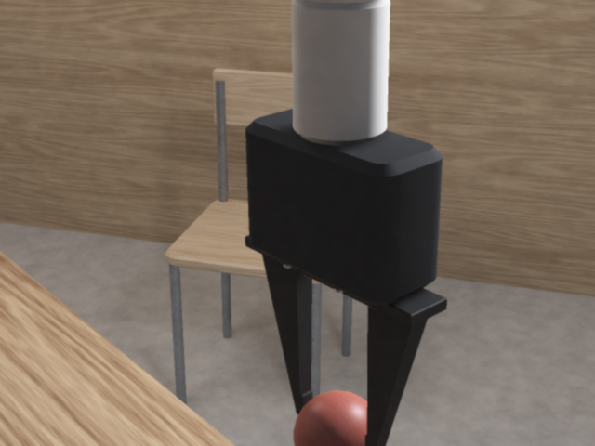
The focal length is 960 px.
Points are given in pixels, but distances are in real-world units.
Pixel column 119, row 414 lies at a distance from pixel column 567, row 440 of about 1.7 m.
Measured from the camera, the farther of pixel column 100, row 169 and pixel column 567, row 440 is pixel column 100, row 169.
The distance between the lens and pixel column 141, row 88 is 3.4 m.
Pixel column 313, row 38 lies at roughly 0.4 m from the camera.
From pixel column 100, row 169 to pixel column 306, row 404 it is 3.2 m.
